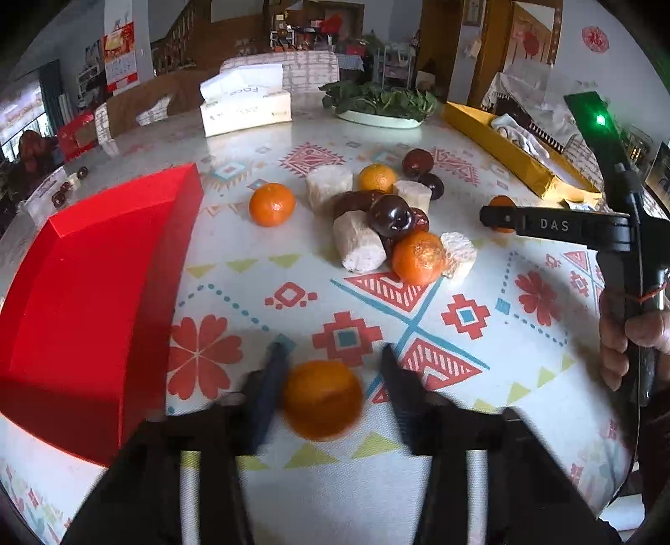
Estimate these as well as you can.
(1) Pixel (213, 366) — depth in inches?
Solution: roughly 4.8 in
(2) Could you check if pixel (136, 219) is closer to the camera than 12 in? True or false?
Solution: true
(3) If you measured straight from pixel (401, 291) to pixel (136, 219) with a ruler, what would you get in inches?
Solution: roughly 9.7 in
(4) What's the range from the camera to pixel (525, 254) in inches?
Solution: roughly 7.4 in
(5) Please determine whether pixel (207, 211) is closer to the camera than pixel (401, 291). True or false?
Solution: false
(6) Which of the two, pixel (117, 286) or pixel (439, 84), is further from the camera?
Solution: pixel (439, 84)
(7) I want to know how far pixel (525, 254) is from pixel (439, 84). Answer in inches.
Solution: roughly 141.1 in
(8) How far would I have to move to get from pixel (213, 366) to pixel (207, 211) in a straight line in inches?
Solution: roughly 5.6 in
